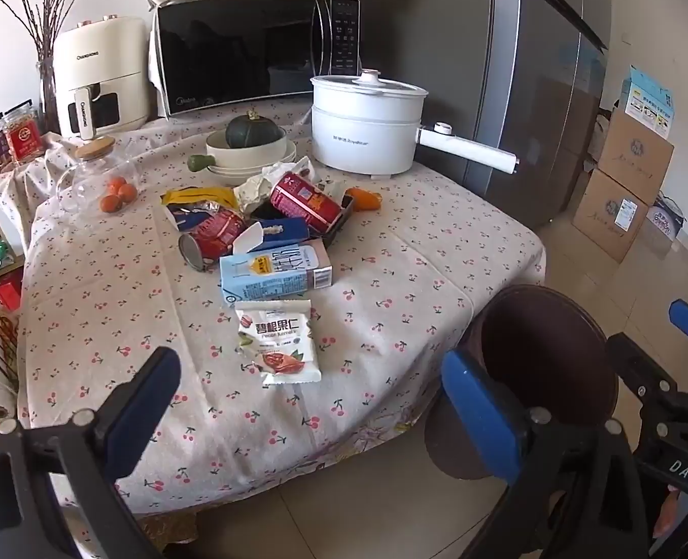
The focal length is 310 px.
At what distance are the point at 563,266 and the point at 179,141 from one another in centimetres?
123.6

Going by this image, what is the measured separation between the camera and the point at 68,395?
0.207 m

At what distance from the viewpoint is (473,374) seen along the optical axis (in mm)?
92

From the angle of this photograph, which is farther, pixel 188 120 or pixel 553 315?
pixel 188 120

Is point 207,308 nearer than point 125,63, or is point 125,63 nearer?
point 207,308

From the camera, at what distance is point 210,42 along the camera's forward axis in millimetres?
434

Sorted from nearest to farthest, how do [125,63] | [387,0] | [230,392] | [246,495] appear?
[230,392] < [246,495] < [125,63] < [387,0]

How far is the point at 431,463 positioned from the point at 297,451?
0.367 metres

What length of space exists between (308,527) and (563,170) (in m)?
1.293

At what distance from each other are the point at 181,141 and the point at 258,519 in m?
0.754

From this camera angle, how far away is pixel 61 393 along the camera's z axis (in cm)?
20.6

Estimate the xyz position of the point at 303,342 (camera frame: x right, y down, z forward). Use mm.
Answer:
(-37, 58, 285)

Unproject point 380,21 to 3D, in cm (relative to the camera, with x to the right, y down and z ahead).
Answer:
(13.3, -74.7, 67.7)

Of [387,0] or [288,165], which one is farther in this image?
[387,0]

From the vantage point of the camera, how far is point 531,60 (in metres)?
0.461

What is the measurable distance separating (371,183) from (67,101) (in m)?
0.699

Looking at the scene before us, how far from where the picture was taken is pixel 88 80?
0.382 meters

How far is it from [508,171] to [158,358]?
2.027 feet

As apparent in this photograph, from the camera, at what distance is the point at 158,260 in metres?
0.364

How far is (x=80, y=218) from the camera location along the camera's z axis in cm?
41.8

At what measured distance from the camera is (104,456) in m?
0.050

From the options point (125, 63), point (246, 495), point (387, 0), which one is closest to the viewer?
point (246, 495)

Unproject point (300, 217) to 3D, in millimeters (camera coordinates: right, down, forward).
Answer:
(-46, -66, 329)
